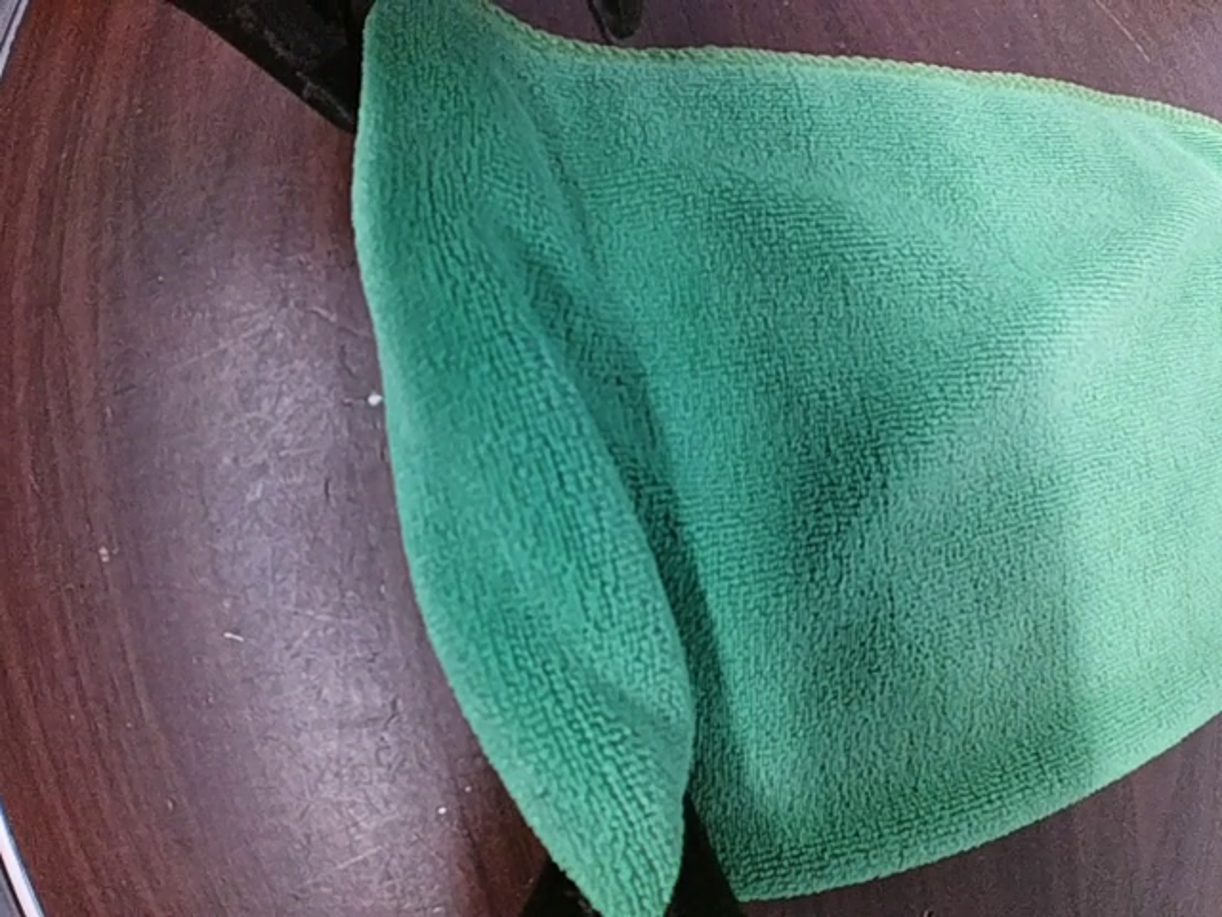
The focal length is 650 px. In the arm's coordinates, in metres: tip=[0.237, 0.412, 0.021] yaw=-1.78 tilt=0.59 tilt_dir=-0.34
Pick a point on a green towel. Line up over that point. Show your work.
Green towel: pixel (804, 371)
Going straight down, the gripper lands at: (627, 786)
Error right in the image ≈ 0.028 m
Error up in the image ≈ 0.066 m
Image right, in the arm's axes = (cos(yaw), sin(yaw)) = (cos(-1.78), sin(-1.78)) = (-0.208, -0.978)
Image up, in the arm's axes = (-sin(yaw), cos(yaw)) = (0.978, -0.208)
Move = error right × image right + error up × image up = 0.028 × (-0.208, -0.978) + 0.066 × (0.978, -0.208) = (0.059, -0.041) m
New position = tip + move = (0.237, 0.412) + (0.059, -0.041) = (0.296, 0.371) m
Length of the move = √(0.059² + (-0.041)²) = 0.072 m
Lined up before moving (within 0.02 m)? 0.072 ≥ 0.02, so no
